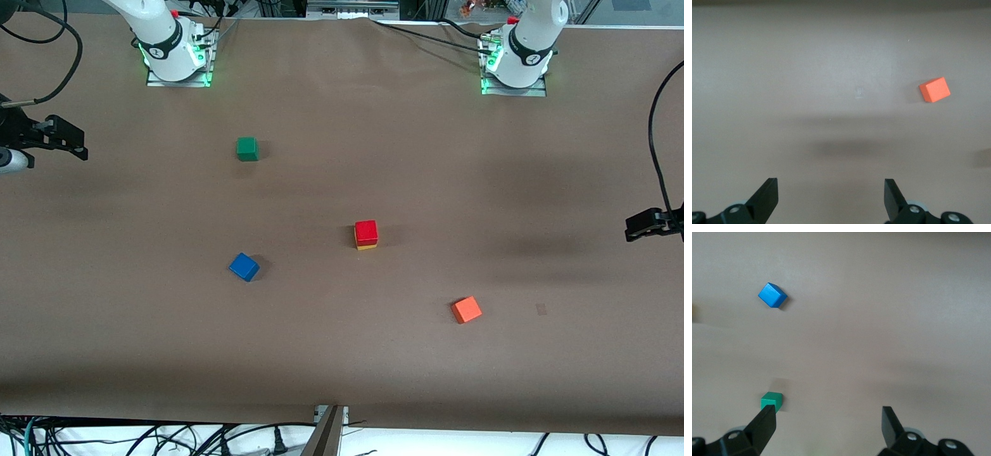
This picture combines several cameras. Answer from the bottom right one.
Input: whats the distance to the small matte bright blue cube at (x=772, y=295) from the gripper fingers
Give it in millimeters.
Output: 428 millimeters, roughly.
